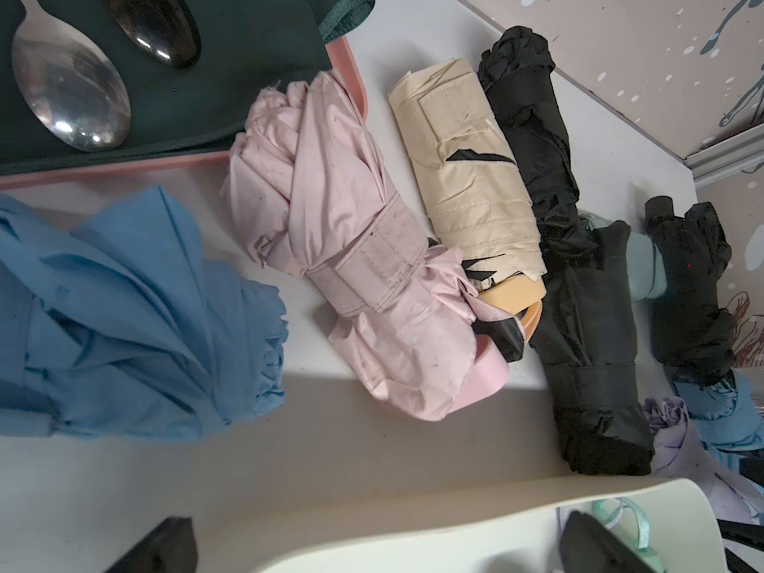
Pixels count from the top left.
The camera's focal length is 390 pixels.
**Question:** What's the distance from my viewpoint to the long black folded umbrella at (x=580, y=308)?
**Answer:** It's 29 centimeters away.

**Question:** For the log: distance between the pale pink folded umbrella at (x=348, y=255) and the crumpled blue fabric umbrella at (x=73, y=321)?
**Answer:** I get 10 centimeters.

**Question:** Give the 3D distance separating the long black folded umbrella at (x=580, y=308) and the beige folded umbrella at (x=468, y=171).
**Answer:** They're about 13 centimeters apart.

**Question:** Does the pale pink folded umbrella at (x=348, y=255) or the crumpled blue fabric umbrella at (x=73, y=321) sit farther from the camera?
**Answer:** That would be the pale pink folded umbrella.

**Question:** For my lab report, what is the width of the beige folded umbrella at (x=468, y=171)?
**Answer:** Close to 7 centimeters.

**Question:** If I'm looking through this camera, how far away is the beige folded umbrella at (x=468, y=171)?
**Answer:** Maybe 25 centimeters.

